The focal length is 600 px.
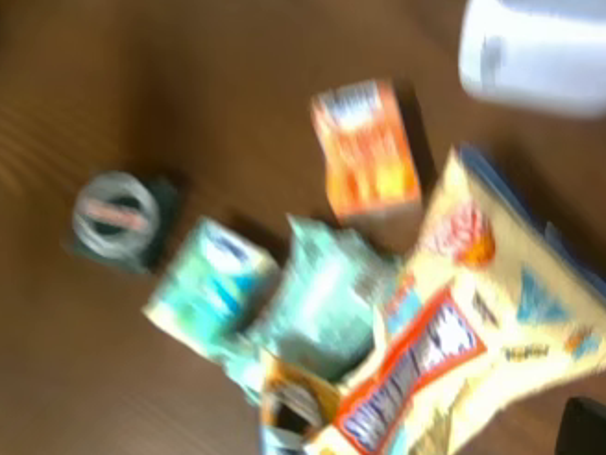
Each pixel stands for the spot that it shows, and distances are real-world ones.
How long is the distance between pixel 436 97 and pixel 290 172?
104 mm

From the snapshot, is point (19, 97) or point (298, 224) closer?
point (298, 224)

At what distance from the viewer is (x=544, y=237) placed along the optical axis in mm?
315

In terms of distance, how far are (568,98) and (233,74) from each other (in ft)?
0.71

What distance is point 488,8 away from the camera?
0.34 metres

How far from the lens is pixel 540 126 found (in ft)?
1.24

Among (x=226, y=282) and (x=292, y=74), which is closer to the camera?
(x=226, y=282)

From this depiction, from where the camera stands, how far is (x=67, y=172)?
0.44m

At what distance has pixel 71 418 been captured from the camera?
1.260ft

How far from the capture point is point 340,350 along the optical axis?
1.111 feet

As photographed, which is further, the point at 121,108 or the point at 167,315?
the point at 121,108

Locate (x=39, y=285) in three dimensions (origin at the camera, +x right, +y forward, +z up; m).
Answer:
(-0.194, 0.419, -0.043)

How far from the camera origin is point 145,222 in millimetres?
389

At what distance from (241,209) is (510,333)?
0.618ft

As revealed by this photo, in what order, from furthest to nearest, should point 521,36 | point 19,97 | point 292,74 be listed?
point 19,97, point 292,74, point 521,36

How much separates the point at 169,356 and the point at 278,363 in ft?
0.33

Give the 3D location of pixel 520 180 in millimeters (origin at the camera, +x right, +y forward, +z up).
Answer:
(126, 372, 27)

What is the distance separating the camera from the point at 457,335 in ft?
0.96

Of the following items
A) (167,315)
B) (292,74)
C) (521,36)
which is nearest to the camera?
(521,36)

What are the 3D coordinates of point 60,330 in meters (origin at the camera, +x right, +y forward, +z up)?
(-0.173, 0.405, -0.073)

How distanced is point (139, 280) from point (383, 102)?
7.78 inches

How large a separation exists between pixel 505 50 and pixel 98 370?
1.038 ft

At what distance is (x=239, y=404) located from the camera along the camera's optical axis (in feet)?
1.20
